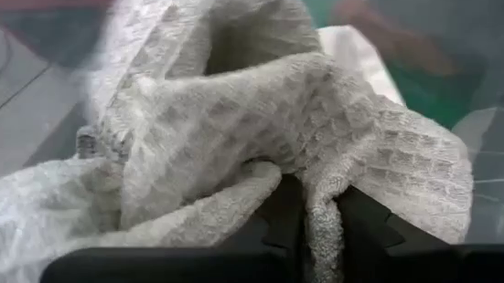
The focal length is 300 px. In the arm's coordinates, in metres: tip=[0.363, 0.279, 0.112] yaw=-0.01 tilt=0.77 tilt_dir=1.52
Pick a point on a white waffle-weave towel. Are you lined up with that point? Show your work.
White waffle-weave towel: at (291, 128)
Going straight down, the gripper lands at: (311, 190)
Offset right in the picture ≈ -0.008 m
Offset up in the picture ≈ 0.014 m
Picture right, in the arm's axes = (cos(yaw), sin(yaw)) = (cos(-0.01), sin(-0.01)) = (1.000, -0.010)
Picture up, in the arm's axes = (-sin(yaw), cos(yaw)) = (0.010, 1.000)
Move = offset right · picture right + offset up · picture up = -0.008 · (1.000, -0.010) + 0.014 · (0.010, 1.000) = (-0.008, 0.014) m
Goal = tip + move = (0.363, 0.279) + (-0.008, 0.014) = (0.355, 0.293) m
Length of the move = √((-0.008)² + 0.014²) = 0.016 m
Lined up (within 0.02 m)? 0.016 < 0.02, so yes
